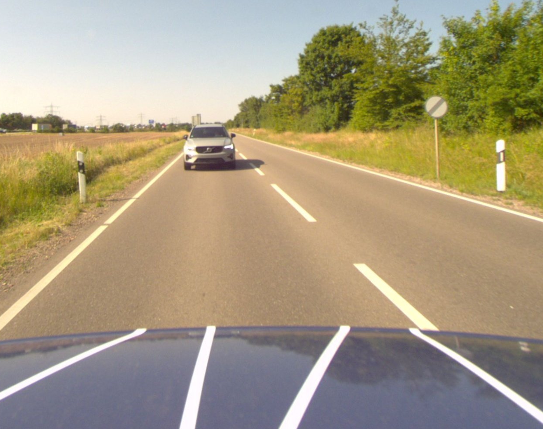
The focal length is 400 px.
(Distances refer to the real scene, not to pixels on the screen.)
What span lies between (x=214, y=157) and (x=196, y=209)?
6.40m

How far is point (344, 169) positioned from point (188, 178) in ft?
18.0

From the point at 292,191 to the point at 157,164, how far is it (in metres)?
9.02

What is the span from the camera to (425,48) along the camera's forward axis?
2076 cm

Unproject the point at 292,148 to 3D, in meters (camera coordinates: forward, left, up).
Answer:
(26.66, -1.24, 4.42)

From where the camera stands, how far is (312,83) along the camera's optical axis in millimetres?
30204

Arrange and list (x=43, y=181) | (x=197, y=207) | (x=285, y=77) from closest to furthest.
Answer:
1. (x=197, y=207)
2. (x=43, y=181)
3. (x=285, y=77)

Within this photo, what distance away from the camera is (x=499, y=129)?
47.1 ft

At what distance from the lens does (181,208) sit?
26.7 ft

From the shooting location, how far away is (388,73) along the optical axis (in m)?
23.3

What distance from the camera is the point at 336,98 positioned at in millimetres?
29293

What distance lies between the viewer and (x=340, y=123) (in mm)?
29778

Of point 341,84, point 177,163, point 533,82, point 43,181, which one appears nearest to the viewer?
point 43,181

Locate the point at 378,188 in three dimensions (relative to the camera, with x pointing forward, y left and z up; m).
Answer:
(10.49, -2.57, 0.72)

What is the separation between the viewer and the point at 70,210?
7.73m

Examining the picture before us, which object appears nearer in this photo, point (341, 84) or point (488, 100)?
point (488, 100)

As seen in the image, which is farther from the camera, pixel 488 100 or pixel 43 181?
pixel 488 100

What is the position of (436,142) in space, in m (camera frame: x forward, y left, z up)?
(16.57, -6.36, 2.94)

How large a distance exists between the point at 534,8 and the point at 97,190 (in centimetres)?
1658

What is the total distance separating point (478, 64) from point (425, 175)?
6.28 m

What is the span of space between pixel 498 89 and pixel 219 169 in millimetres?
10078

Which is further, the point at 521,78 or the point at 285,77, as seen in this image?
the point at 285,77

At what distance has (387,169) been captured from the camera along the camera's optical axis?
546 inches
